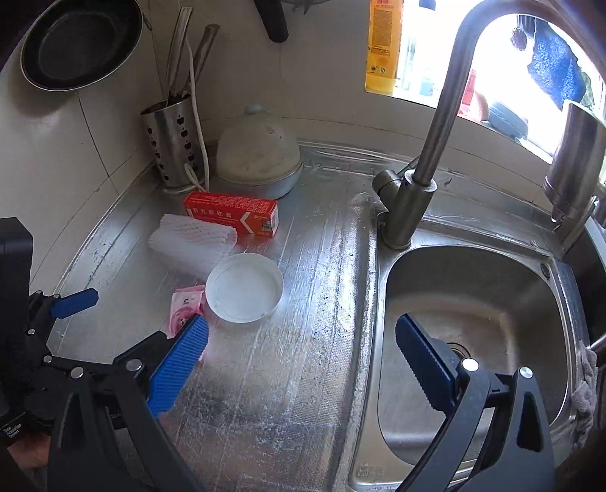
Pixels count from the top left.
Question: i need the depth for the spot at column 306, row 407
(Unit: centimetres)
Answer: It's about 18.8 centimetres away.

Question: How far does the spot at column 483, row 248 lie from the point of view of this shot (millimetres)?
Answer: I'd estimate 324 millimetres.

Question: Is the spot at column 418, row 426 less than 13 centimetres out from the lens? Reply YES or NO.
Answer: NO

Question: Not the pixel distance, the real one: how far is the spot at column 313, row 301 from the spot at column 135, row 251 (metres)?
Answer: ~0.283 metres

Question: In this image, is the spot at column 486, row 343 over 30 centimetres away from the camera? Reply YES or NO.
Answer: YES

